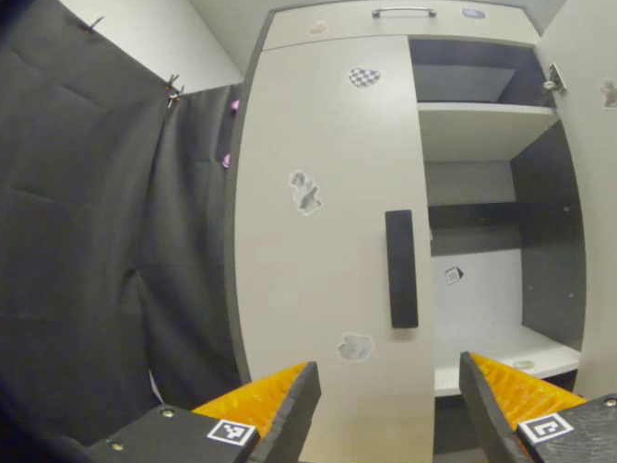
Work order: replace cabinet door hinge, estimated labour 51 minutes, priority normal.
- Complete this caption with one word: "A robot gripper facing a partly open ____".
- Cabinet
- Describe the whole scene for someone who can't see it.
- A pale cabinet stands with its left door closed and its right side open, showing mostly empty shelves. Dark fabric hangs to the left, and two gripper fingers with orange pads and printed square markers reach in from the bottom of the view.
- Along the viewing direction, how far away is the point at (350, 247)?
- approximately 0.397 meters
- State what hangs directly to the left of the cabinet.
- Dark fabric
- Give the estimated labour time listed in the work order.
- 51 minutes
